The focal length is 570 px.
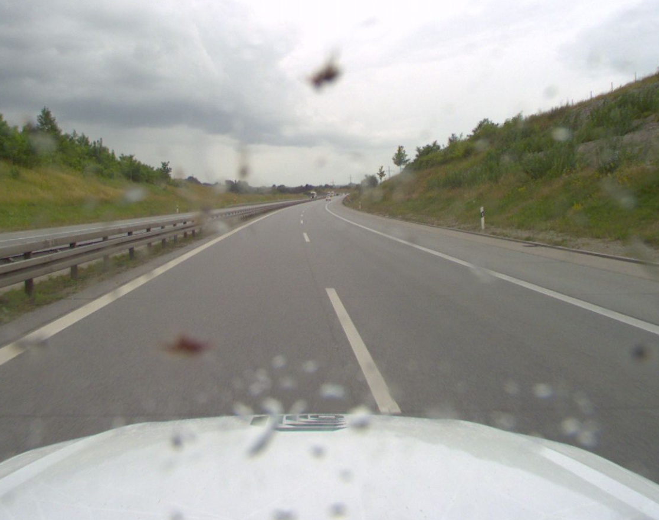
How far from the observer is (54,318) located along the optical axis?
729 cm

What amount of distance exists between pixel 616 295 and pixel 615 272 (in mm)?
3166

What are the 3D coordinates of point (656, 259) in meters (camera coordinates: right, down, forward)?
(7.59, -0.08, 14.06)

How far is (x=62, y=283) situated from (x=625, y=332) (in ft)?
30.9

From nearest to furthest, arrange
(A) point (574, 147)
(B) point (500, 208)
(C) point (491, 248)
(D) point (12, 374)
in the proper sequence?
(D) point (12, 374), (C) point (491, 248), (B) point (500, 208), (A) point (574, 147)

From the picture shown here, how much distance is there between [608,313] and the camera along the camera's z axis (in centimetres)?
789

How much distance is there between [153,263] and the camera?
46.4 ft

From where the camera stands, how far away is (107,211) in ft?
193

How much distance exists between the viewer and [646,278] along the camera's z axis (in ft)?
37.6

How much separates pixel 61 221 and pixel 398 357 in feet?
149

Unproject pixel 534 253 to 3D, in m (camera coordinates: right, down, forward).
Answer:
(5.75, -0.26, 16.82)

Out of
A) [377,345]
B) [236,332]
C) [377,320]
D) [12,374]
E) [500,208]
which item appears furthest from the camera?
[500,208]

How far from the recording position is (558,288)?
33.6 ft

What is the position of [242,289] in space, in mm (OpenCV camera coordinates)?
(-1548, 480, 9968)

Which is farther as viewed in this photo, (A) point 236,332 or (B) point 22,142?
(B) point 22,142

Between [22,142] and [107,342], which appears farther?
[22,142]

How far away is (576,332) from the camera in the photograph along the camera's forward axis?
6814mm

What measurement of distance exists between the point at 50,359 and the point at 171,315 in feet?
7.91

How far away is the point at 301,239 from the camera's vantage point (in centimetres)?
2254

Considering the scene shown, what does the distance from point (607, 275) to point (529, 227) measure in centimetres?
1244

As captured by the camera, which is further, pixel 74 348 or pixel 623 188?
pixel 623 188

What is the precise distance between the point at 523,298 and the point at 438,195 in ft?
135

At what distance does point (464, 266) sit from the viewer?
1344 centimetres
